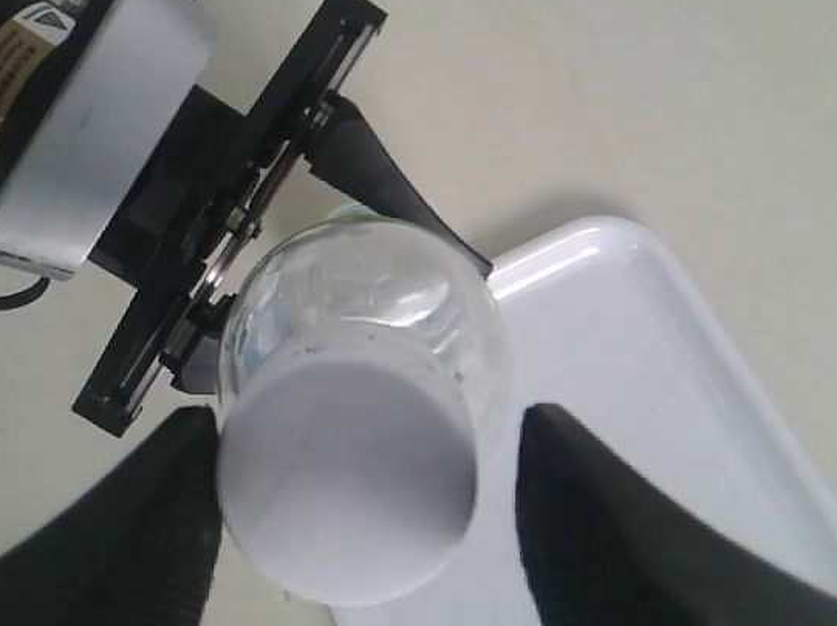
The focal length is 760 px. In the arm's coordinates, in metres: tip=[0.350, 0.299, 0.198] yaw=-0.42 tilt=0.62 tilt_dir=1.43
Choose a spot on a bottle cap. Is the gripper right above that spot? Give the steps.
Bottle cap: pixel (347, 483)
Spot straight below the gripper: (373, 465)
Gap right in the image ≈ -0.001 m
Gap up in the image ≈ -0.001 m
Image right, in the arm's axes = (cos(yaw), sin(yaw)) = (cos(-0.42), sin(-0.42)) = (0.913, -0.408)
Image up, in the arm's axes = (-sin(yaw), cos(yaw)) = (0.408, 0.913)
Move = gap right * image right + gap up * image up = -0.001 * (0.913, -0.408) + (-0.001) * (0.408, 0.913) = (-0.001, -0.001) m
Target = tip + move = (0.350, 0.299) + (-0.001, -0.001) = (0.349, 0.298) m
Length of the move = sqrt((-0.001)^2 + (-0.001)^2) = 0.001 m
Lined up (within 0.02 m)? 0.001 < 0.02, so yes
